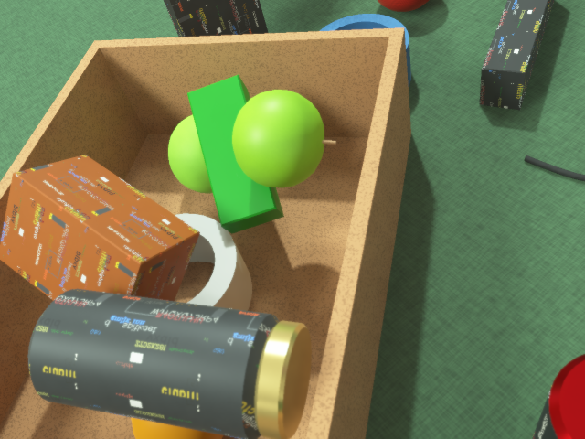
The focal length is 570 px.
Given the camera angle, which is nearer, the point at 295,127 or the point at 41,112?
the point at 295,127

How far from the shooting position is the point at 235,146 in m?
0.416

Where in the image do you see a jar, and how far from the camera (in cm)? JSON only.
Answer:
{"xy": [173, 363], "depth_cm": 30.0}

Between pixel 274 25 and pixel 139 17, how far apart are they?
212mm

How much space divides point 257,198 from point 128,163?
8.54 inches

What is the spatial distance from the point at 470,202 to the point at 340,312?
0.225 metres

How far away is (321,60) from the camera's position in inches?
19.90

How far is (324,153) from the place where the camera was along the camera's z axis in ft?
1.865

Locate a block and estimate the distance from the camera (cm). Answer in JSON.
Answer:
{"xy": [221, 165], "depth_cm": 46.8}

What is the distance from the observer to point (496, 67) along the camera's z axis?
529mm

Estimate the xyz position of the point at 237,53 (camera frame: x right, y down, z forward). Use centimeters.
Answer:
(-5.0, -15.0, 52.0)

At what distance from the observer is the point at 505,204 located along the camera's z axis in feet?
1.612

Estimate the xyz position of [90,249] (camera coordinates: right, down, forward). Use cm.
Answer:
(-13.1, 1.9, 37.2)

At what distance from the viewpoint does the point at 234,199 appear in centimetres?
45.9

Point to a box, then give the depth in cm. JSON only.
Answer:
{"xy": [92, 233], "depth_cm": 36.6}

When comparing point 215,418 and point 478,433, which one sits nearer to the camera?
point 215,418

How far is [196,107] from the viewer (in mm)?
484

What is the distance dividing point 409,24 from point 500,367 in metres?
0.423

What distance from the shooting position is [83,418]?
449 millimetres
